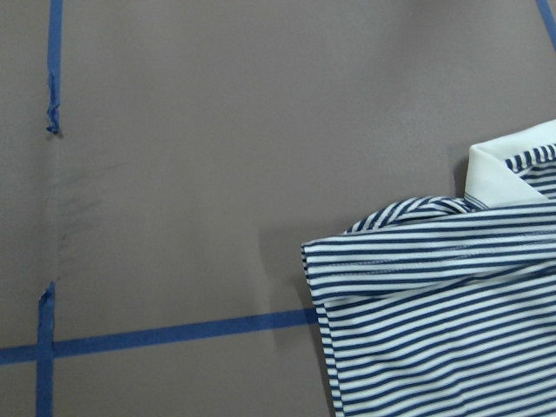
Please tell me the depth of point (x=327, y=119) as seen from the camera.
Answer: About 300 mm.
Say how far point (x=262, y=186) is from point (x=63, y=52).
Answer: About 188 mm.
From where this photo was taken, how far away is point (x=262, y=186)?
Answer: About 283 mm.
